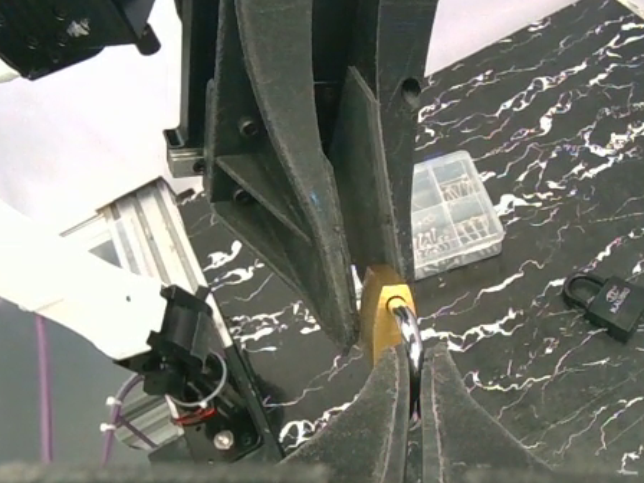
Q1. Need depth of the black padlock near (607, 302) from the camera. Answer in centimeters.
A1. About 59.5 cm from the camera.

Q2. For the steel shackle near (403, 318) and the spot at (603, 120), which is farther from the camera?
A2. the spot at (603, 120)

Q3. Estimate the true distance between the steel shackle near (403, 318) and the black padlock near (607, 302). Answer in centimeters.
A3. 51.6 cm

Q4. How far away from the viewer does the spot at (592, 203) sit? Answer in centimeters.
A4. Approximately 69.4 cm.

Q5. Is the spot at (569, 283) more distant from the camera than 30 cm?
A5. yep

